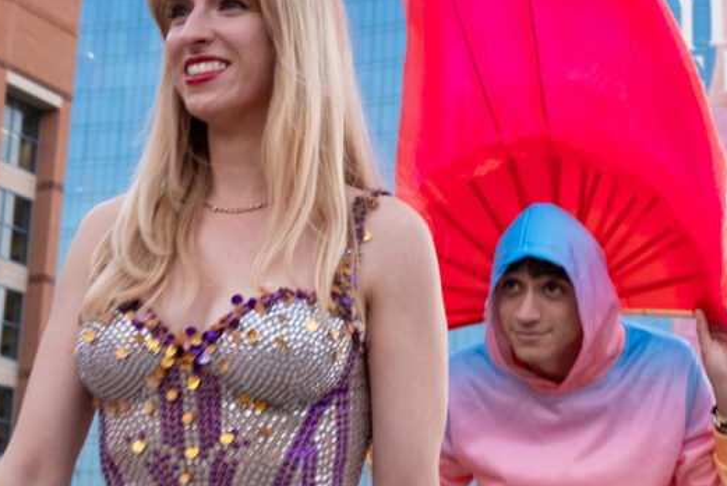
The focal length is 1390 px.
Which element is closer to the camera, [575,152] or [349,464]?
[349,464]

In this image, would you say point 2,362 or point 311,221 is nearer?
point 311,221

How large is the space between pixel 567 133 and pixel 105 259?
192cm

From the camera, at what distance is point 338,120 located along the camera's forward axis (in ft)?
7.37

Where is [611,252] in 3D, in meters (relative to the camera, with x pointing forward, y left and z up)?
(3.98, -0.72, -0.03)

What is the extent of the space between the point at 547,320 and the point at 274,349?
1.75 meters

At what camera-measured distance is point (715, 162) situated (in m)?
3.83

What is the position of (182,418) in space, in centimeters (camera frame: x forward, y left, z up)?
(204, 26, -25)

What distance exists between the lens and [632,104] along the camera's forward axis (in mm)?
3804

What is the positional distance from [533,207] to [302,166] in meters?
1.78

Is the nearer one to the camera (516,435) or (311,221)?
(311,221)

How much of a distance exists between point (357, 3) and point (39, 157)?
106 feet

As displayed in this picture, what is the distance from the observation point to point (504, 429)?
3.76 meters

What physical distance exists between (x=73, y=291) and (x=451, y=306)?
6.55 feet

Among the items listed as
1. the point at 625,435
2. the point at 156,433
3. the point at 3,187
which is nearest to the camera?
the point at 156,433

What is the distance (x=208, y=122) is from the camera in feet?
7.72

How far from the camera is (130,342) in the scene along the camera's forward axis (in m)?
2.09

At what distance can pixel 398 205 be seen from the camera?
2.23 metres

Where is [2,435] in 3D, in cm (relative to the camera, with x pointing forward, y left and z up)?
(4651, 1171, -626)

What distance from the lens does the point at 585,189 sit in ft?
12.9

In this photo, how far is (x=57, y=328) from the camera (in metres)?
2.27

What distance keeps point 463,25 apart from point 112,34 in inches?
3078

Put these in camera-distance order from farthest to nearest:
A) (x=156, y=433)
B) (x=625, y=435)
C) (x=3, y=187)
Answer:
(x=3, y=187)
(x=625, y=435)
(x=156, y=433)
